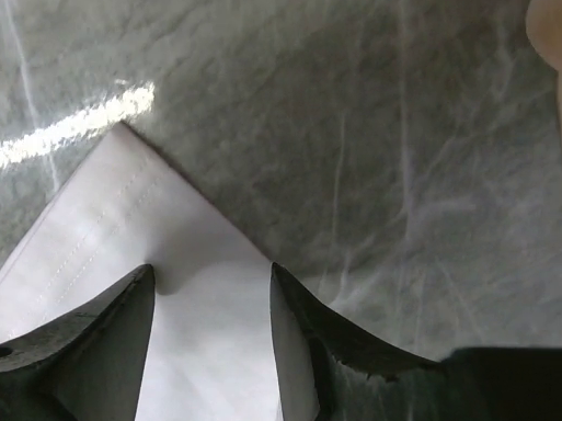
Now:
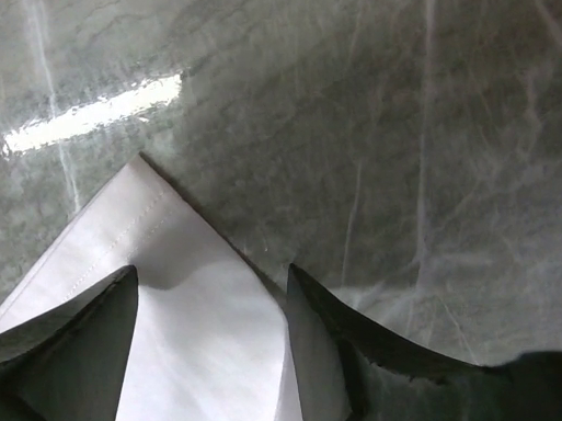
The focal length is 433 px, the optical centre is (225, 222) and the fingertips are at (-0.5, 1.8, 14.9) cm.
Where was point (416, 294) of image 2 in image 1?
[406, 246]
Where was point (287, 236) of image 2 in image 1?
[275, 197]
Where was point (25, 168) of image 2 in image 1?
out of view
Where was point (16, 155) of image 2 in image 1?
out of view
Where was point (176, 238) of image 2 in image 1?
[165, 207]
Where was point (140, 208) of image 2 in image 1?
[126, 177]
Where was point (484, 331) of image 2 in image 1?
[473, 278]
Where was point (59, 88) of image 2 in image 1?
[31, 56]
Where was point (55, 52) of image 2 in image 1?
[24, 17]
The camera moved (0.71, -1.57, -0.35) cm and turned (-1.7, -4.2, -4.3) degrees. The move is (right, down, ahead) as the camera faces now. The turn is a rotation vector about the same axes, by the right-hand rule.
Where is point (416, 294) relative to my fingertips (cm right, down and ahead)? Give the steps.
In image 1: (406, 246)
Lens distortion: small
Corrected for the turn = (406, 246) rotated by (1.7, 4.2, 4.3) degrees = (442, 249)
Shift in y = 249 - 294 = -45 px
Pixels from centre = 249 - 222 = 27 px
Depth = (focal length · move down - pixels from centre · move ahead) / shift = (433 · (-1.57) - 27 · (-0.35)) / (-45) = (-679.81 - (-9.45)) / (-45) = -670.36 / (-45) = 14.9 cm
Right of the camera = (x - centre x) · depth / focal length = (416 - 225) · 14.9 / 433 = 6.6 cm
Down from the camera = (y - centre y) · depth / focal length = (294 - 222) · 14.9 / 433 = 2.5 cm
Offset = (right, down, depth) - fingertips = (6.6, 2.5, 14.9) - (-0.5, 1.8, 14.9) = (7.1, 0.7, 0.0) cm
Would the fingertips close on that exact spot? no
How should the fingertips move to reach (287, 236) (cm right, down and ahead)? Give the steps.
In image 1: (275, 197)
Lens distortion: small
Corrected for the turn = (275, 197) rotated by (1.7, 4.2, 4.3) degrees = (310, 189)
Shift in y = 189 - 236 = -47 px
Pixels from centre = 189 - 222 = -33 px
Depth = (focal length · move down - pixels from centre · move ahead) / shift = (433 · (-1.57) - (-33) · (-0.35)) / (-47) = (-679.81 - 11.55) / (-47) = -691.36 / (-47) = 14.7 cm
Right of the camera = (x - centre x) · depth / focal length = (287 - 225) · 14.7 / 433 = 2.1 cm
Down from the camera = (y - centre y) · depth / focal length = (236 - 222) · 14.7 / 433 = 0.5 cm
Offset = (right, down, depth) - fingertips = (2.1, 0.5, 14.7) - (-0.5, 1.8, 14.9) = (2.6, -1.3, -0.2) cm
Would the fingertips close on that exact spot? maybe
